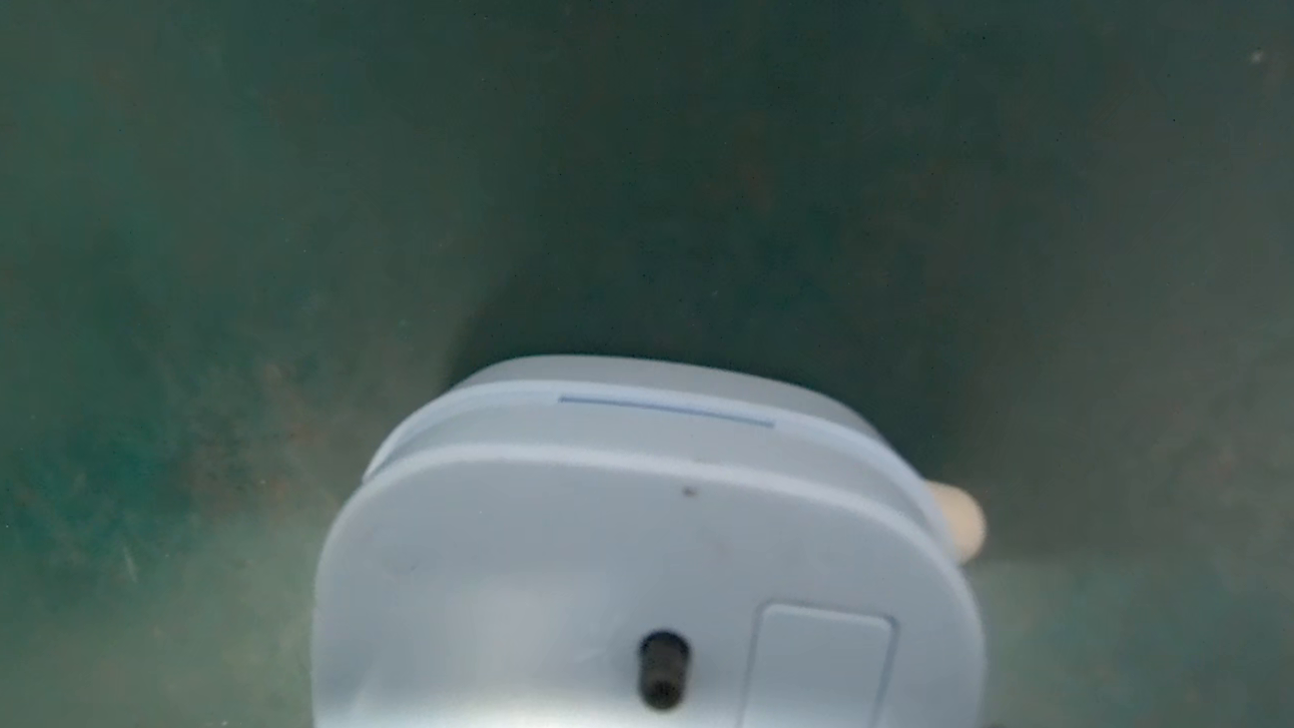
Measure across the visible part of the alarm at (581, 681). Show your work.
True size ≈ 8.9 cm
Endpoints: (310, 681), (985, 681)
Size in the image = 985 − 310 = 675 px
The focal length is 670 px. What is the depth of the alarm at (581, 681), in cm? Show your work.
Distance from the camera = focal length × true size / size in the image = 670 × 8.9 / 675 = 8.8 cm
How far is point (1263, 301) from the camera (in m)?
0.11
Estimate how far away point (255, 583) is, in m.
0.14
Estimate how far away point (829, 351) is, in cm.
11.4
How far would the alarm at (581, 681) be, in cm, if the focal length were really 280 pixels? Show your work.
Distance from the camera = focal length × true size / size in the image = 280 × 8.9 / 675 = 3.7 cm
